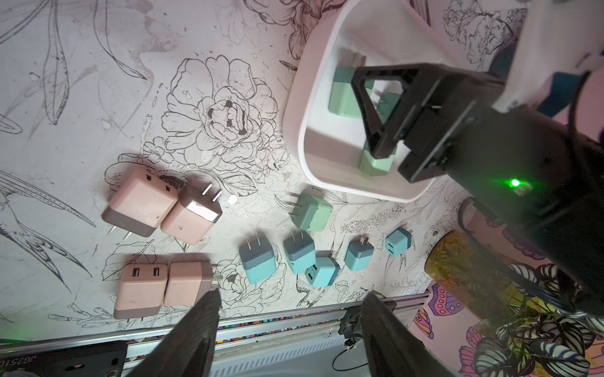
Operator: Moving forward 0.04 metres along where it's aimed, does the hand stay short of the plug at (143, 280)? Return JSON.
Robot: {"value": true}
Operator: Should the end effector go left or right so it's aligned with the plug at (143, 280)? Return JSON.
Robot: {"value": "left"}
